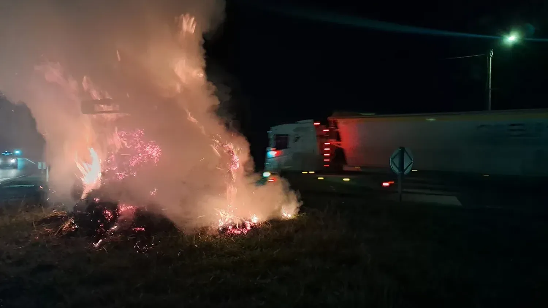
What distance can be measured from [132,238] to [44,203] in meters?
4.87

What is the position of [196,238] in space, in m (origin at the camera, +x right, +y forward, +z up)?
(-1.33, 7.22, -1.45)

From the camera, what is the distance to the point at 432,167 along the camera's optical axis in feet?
51.4

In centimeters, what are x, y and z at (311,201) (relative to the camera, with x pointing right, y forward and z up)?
(103, 1173, -133)

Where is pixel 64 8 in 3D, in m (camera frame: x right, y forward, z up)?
(-4.05, 8.14, 2.82)

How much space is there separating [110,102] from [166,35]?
1739mm

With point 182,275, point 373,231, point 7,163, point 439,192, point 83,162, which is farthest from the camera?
point 7,163

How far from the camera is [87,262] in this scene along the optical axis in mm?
6105

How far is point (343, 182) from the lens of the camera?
14961 mm

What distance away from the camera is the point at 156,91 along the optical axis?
8.30 m

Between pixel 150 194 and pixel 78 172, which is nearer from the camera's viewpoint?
pixel 150 194

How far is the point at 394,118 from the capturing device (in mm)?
16234

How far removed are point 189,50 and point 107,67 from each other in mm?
1639

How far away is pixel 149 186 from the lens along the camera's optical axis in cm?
827

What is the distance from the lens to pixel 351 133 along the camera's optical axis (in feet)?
54.8

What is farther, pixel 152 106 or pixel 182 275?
pixel 152 106

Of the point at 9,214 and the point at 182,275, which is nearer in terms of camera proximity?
the point at 182,275

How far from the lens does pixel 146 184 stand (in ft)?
27.2

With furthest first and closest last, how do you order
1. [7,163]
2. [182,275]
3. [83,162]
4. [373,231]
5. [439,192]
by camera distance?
1. [7,163]
2. [439,192]
3. [83,162]
4. [373,231]
5. [182,275]

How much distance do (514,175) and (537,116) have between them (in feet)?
6.88

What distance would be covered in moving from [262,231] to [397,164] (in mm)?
4987

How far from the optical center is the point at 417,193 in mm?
13984

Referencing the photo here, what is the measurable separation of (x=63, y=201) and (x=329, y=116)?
35.4ft
